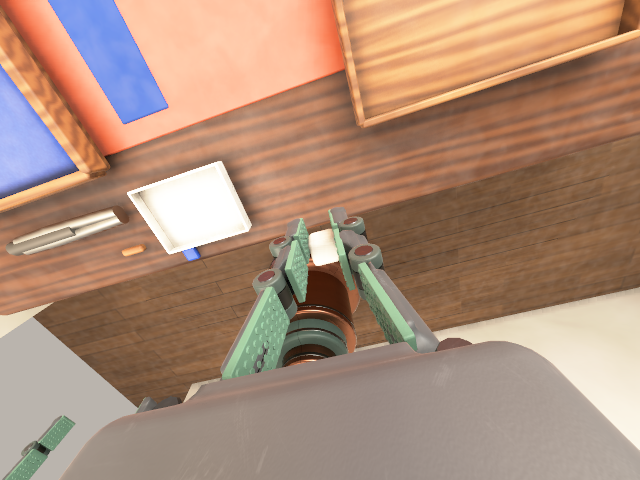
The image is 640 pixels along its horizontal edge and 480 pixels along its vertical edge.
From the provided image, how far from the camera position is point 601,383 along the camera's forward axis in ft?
3.56

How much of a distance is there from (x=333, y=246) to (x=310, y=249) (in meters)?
0.02

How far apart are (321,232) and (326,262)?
0.02 meters

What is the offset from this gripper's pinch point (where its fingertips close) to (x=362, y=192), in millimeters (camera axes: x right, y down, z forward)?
(76, -83, 236)

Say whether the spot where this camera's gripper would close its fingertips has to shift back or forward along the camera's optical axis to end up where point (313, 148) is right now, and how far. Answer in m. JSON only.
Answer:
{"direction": "forward", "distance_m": 0.203}

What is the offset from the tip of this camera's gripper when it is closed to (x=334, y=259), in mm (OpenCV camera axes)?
(11, 17, 6)

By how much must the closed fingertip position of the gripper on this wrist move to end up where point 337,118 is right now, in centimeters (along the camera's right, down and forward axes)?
(2.7, -18.7, 18.5)

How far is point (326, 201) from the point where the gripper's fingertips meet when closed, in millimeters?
252

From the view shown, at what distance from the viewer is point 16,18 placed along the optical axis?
0.30 metres

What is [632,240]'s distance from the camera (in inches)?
50.16

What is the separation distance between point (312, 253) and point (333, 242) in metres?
0.02

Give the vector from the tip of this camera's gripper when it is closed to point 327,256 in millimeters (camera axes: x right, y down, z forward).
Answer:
(6, 14, 5)

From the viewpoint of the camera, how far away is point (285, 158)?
1.246ft

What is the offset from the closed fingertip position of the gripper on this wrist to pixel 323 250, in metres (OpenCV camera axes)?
(0.003, 0.010, 0.002)

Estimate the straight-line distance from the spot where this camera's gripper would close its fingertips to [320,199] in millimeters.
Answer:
251

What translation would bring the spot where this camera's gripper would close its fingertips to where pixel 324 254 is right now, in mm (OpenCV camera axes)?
(4, 13, 4)

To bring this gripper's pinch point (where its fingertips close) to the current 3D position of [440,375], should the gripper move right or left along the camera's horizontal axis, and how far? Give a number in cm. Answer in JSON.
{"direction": "right", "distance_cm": 2.0}

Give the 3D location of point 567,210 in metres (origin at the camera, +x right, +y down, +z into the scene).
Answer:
(1.287, -0.153, 1.191)

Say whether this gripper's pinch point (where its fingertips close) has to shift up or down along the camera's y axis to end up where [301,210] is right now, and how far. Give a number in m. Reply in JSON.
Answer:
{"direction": "up", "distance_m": 0.052}

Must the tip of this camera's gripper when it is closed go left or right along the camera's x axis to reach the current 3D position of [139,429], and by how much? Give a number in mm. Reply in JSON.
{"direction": "left", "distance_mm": 35}
